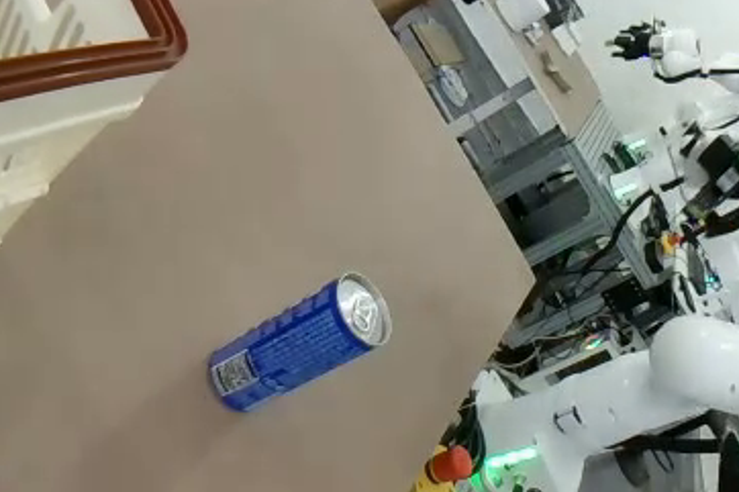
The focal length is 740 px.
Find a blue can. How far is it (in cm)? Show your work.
Location: (303, 343)
Edge pixels: (280, 313), (317, 376)
Size in pixels = √((317 - 280)² + (376 - 313)²) = 73 px
Actual size ≈ 4.9 cm
Depth = focal length × actual size / size in pixels = 740 × 4.9 / 73 = 49.7 cm
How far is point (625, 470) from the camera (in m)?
3.66
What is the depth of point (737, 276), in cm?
267.6
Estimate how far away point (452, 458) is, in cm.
81.7
